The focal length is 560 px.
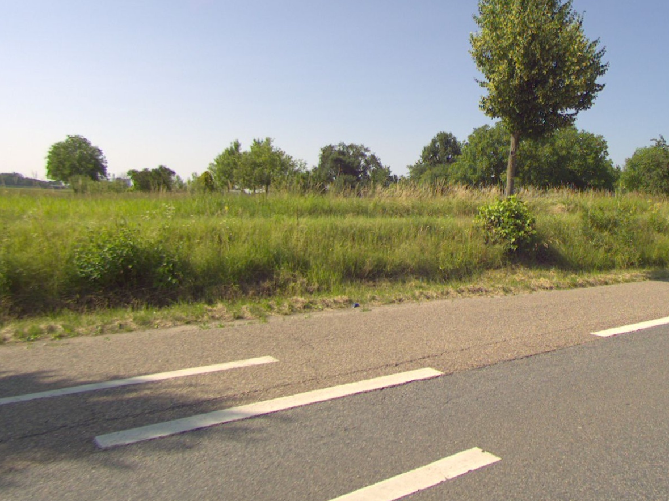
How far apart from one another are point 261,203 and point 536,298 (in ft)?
34.6

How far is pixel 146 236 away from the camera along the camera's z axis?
10679 mm

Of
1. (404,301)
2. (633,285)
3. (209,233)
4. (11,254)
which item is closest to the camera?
(11,254)

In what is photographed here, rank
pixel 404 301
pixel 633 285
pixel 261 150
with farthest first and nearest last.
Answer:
pixel 261 150 > pixel 633 285 > pixel 404 301

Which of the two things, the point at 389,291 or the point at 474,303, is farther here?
the point at 389,291

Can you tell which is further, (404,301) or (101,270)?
(404,301)

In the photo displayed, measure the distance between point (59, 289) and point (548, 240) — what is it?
12.3m

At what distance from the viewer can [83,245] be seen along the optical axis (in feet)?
33.0

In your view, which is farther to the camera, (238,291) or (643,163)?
(643,163)

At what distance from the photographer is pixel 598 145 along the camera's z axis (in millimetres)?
72277

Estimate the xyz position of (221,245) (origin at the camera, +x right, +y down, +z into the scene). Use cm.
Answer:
(-218, -11, 1145)

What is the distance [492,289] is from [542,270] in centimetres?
306

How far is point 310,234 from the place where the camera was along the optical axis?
1219 cm

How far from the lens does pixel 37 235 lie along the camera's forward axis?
9.67 m

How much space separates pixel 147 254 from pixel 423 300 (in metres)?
4.90

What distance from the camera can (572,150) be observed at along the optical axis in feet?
240

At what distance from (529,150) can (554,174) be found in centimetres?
858

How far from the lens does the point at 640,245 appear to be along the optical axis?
16.9m

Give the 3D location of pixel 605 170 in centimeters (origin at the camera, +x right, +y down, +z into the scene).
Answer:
(3835, -1084, 7498)

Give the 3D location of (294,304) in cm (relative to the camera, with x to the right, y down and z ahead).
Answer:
(-62, 84, 948)

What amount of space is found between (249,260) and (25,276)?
352 centimetres

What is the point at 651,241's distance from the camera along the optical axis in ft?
58.4

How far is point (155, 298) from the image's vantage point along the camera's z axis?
9.93 meters
